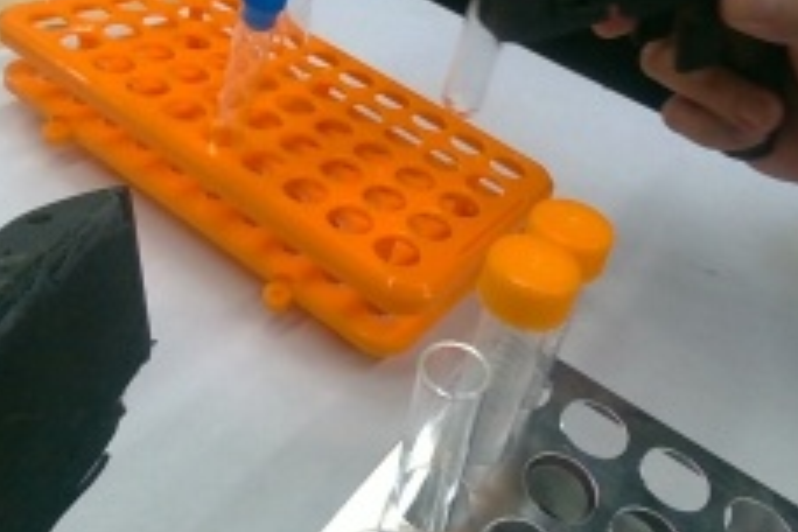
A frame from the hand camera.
1. Any idea how wide the cap located at <533, 274> is, in meters? Return JSON.
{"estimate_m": 0.020}
